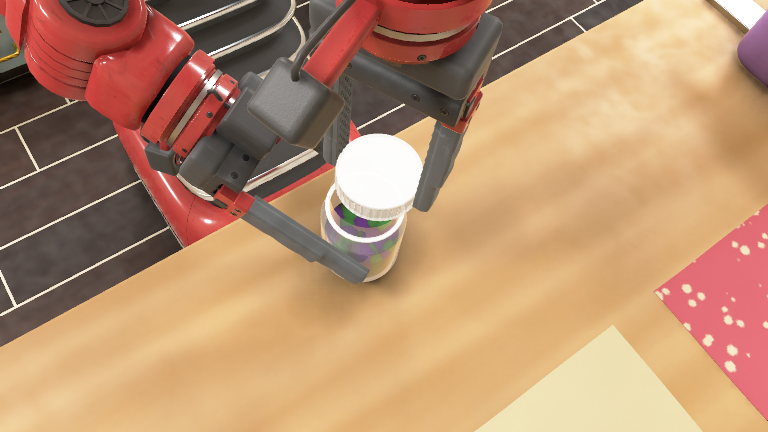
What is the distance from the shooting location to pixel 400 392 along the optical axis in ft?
1.47

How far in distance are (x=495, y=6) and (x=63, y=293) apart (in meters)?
1.42

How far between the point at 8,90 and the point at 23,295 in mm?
575

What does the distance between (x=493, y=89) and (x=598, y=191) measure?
0.461 feet

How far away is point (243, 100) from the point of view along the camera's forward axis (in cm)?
38.6

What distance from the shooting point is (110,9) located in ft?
1.17

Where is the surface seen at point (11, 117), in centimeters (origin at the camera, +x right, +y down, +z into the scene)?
(-93.4, -24.7, 150.9)

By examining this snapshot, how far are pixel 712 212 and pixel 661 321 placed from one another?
4.96 inches

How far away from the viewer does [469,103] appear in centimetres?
28.4

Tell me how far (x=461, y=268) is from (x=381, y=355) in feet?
0.33

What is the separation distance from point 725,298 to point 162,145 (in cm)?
47.5

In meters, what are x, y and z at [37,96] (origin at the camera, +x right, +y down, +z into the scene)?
(-0.889, -0.307, 1.543)

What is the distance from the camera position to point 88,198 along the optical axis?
1429 mm

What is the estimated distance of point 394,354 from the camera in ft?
1.51

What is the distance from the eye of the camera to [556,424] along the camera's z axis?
0.45 metres

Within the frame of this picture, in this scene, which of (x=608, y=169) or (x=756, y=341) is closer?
(x=756, y=341)

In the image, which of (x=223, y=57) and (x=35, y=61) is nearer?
(x=35, y=61)

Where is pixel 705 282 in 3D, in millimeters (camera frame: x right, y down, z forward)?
(274, 57, 513)

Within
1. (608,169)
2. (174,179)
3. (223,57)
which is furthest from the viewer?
(174,179)

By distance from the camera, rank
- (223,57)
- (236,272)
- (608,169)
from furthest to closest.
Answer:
(223,57) → (608,169) → (236,272)

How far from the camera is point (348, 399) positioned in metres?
0.44

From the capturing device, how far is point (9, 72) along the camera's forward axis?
1.54 metres

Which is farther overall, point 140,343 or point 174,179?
point 174,179
